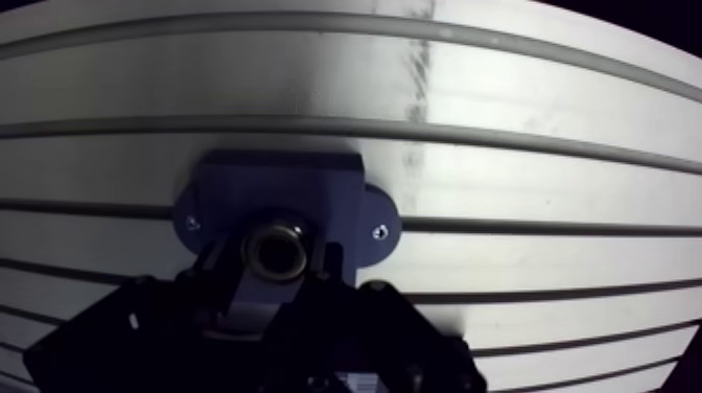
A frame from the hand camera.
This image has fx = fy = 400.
> Check if the surface at (373, 149) is closer to camera than the surface at (680, 262).
Yes.
> What is the distance between the surface at (520, 76) and the surface at (541, 36), measured point to point?
About 1.0 in.
> Between the surface at (541, 36) and the surface at (550, 168), which is further from where the shot was taken?
The surface at (550, 168).
